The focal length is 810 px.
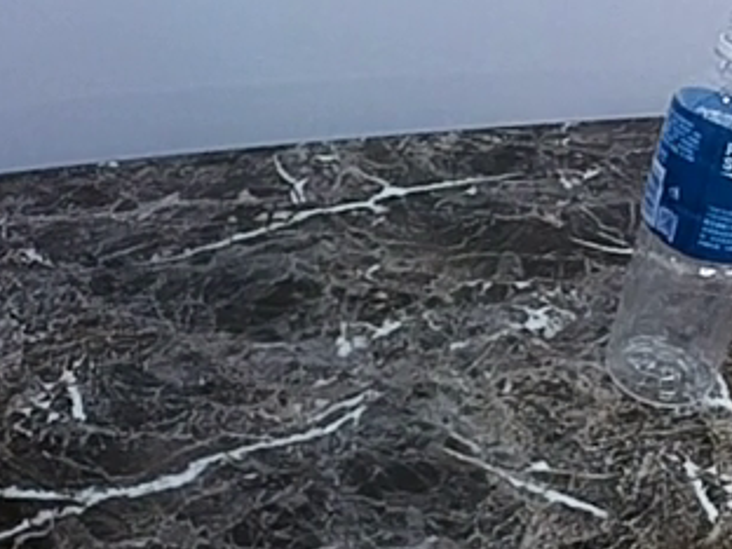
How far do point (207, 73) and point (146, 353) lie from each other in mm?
269

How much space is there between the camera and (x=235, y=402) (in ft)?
1.32

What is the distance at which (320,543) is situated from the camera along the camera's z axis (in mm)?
338

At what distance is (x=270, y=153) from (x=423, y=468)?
316 mm

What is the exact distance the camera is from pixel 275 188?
57.2cm

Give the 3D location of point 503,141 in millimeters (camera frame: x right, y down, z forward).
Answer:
(113, -108, 648)

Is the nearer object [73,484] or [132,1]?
[73,484]

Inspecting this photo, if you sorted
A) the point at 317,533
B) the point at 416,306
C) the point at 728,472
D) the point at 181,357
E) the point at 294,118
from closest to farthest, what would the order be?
the point at 317,533, the point at 728,472, the point at 181,357, the point at 416,306, the point at 294,118

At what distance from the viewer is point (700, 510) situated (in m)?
0.35

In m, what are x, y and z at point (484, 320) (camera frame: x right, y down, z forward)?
(0.069, 0.027, 0.464)

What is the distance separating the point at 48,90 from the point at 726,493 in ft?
1.77

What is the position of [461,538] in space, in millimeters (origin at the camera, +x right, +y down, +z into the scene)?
(42, 117, 343)

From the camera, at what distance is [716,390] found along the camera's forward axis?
0.42 metres

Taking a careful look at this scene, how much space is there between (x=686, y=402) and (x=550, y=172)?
25.0 centimetres

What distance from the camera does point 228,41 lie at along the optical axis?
598 mm

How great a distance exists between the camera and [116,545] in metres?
0.33

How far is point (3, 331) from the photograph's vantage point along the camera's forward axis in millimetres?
435

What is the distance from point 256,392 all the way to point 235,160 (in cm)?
24.5

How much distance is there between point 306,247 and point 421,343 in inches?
4.41

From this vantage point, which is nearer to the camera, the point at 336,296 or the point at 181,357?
the point at 181,357

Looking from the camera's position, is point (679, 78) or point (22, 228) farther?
point (679, 78)

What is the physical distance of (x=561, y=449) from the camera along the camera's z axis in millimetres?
386

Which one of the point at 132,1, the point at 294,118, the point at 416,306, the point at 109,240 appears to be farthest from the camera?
the point at 294,118
